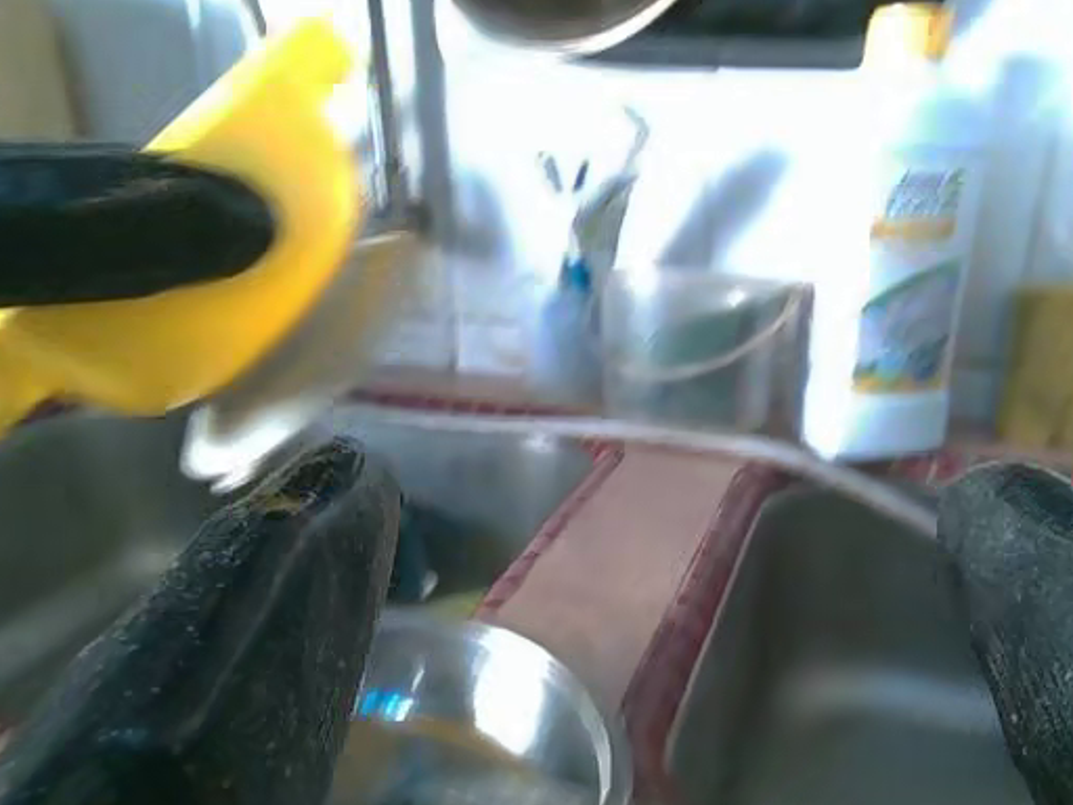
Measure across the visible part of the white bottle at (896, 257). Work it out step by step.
True span ≈ 22.7 cm
Edges: (868, 458), (931, 8)
Apparent span = √((931 − 868)² + (458 − 8)²) = 454 px
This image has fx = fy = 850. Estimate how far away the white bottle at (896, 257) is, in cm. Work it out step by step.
Distance = focal length × true span / apparent span = 850 × 22.7 / 454 = 42.5 cm
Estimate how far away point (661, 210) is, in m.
0.556
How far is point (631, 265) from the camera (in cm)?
57.5
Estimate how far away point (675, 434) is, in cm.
48.1
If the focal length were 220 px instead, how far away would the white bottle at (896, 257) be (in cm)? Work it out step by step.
Distance = focal length × true span / apparent span = 220 × 22.7 / 454 = 11.0 cm
